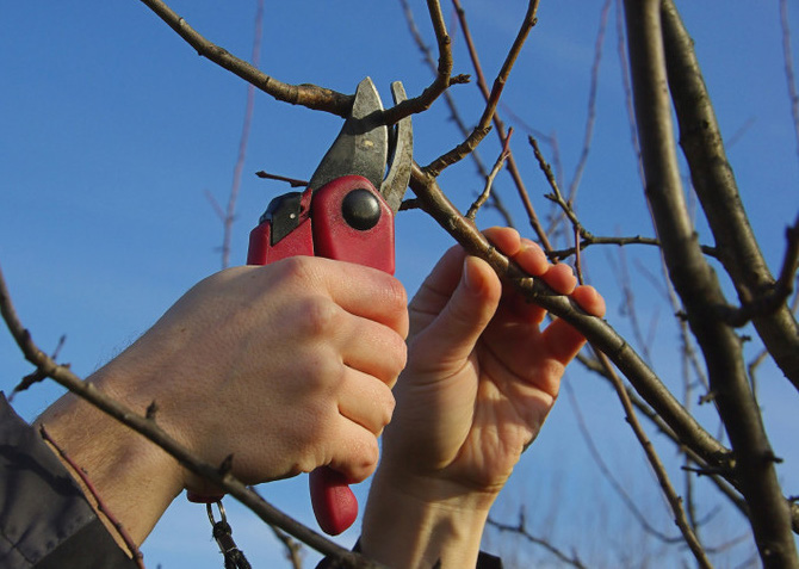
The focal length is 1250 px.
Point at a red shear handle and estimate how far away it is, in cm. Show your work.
Pixel: (344, 240)
Edge pixels: (329, 533), (336, 179)
Size in pixels = √((336 - 329)² + (533 - 179)²) = 354 px
Actual size ≈ 15.6 cm
Depth = focal length · actual size / size in pixels = 1250 · 15.6 / 354 = 55.1 cm
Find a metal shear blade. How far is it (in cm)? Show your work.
Pixel: (370, 147)
Edge pixels: (366, 178), (371, 80)
Size in pixels = √((371 - 366)² + (178 - 80)²) = 98 px
Actual size ≈ 4.5 cm
Depth = focal length · actual size / size in pixels = 1250 · 4.5 / 98 = 57.4 cm
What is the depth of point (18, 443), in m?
0.45
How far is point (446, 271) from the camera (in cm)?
67.0
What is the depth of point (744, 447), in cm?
40.2
